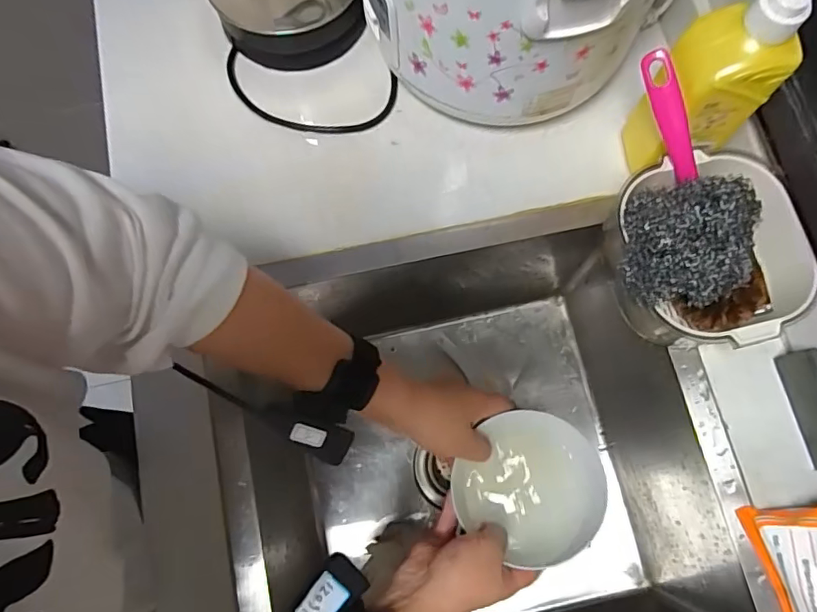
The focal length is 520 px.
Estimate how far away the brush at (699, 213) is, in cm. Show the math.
Opposite edges: (667, 49), (652, 307)
Real size parallel to the image plane ≈ 20.0 cm
Apparent size = √((667 - 652)² + (307 - 49)²) = 258 px
Depth = focal length · real size / apparent size = 520 · 20.0 / 258 = 40.3 cm
